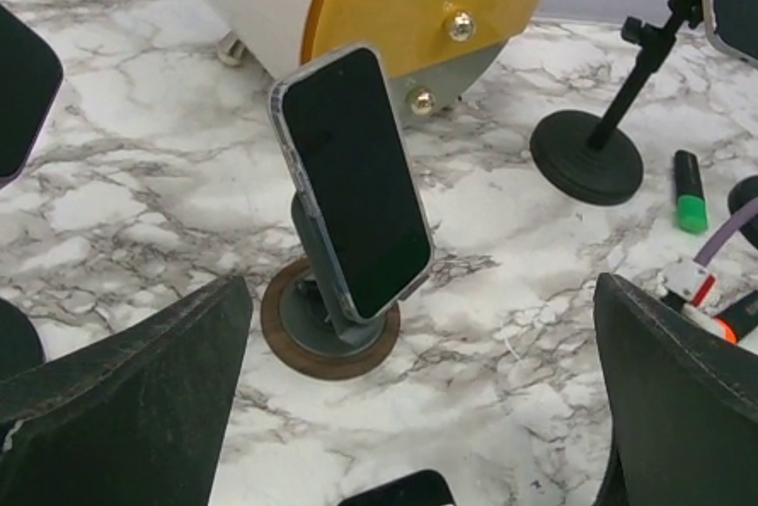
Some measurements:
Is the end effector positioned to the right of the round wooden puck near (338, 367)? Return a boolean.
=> true
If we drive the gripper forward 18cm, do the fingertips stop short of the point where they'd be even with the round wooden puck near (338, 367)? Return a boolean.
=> false
